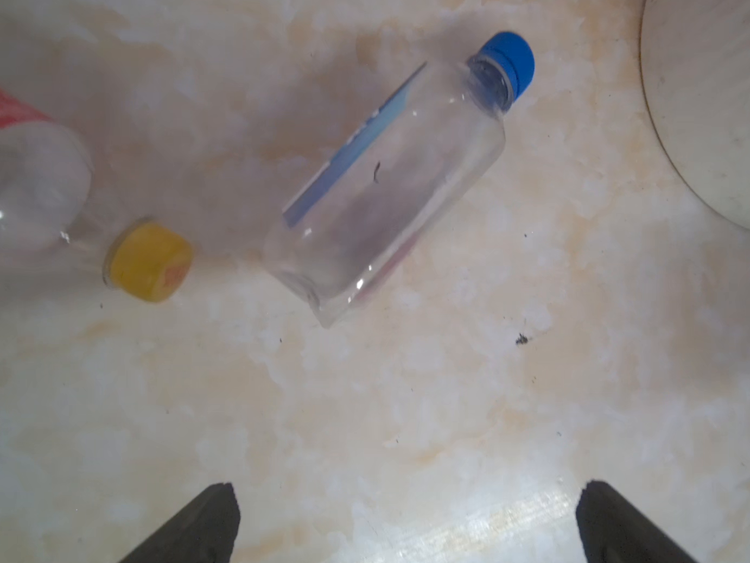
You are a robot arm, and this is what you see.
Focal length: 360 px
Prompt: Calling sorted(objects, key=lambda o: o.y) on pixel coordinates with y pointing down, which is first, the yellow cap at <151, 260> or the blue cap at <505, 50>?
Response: the blue cap

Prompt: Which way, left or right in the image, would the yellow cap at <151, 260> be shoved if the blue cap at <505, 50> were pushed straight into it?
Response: left

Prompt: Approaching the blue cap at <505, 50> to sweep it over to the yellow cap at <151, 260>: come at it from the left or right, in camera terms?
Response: right

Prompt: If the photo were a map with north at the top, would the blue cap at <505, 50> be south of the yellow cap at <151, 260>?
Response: no

